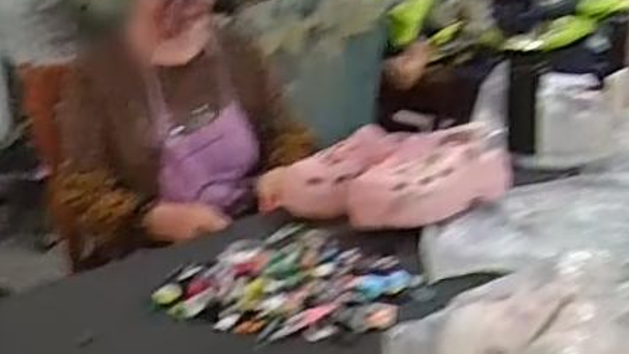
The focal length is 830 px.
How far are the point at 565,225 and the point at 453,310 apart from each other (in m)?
0.358

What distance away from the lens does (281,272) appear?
0.974 m

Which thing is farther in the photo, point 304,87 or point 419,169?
point 304,87

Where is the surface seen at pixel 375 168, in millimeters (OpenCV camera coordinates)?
(85, -12, 1151)

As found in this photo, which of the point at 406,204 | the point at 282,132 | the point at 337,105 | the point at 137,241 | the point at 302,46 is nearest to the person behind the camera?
the point at 406,204

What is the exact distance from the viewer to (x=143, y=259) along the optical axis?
1153mm

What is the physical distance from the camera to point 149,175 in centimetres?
144.0

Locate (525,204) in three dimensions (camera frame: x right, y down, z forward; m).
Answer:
(0.311, 0.041, 1.224)

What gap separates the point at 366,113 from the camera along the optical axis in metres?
2.215

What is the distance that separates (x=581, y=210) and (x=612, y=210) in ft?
0.145

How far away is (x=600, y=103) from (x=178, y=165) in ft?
2.543

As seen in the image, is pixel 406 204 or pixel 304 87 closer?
pixel 406 204

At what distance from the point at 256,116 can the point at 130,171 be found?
31.2 centimetres

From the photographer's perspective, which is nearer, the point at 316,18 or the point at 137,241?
the point at 137,241

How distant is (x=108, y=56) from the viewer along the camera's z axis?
1605 millimetres

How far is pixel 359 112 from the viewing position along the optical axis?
87.08 inches

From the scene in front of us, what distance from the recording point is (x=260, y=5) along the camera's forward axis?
1.908 metres

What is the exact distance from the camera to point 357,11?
6.995 feet

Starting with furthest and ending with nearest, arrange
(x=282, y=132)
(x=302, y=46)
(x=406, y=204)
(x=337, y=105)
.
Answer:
(x=337, y=105) → (x=302, y=46) → (x=282, y=132) → (x=406, y=204)

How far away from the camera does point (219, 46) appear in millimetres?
1576

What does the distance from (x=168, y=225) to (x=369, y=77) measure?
95.2cm

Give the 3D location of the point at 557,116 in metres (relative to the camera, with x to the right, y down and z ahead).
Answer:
(0.451, -0.112, 1.536)

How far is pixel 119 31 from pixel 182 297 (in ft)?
2.583
